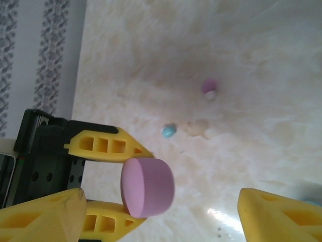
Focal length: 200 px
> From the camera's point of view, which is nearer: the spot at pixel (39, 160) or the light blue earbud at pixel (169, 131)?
spot at pixel (39, 160)
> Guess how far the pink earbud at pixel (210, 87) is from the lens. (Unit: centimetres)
25.8
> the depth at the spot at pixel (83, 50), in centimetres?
62.3
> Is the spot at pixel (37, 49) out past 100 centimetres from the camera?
Nope
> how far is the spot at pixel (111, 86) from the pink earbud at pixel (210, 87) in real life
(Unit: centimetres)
28.3
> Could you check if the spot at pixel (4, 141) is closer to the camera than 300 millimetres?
Yep
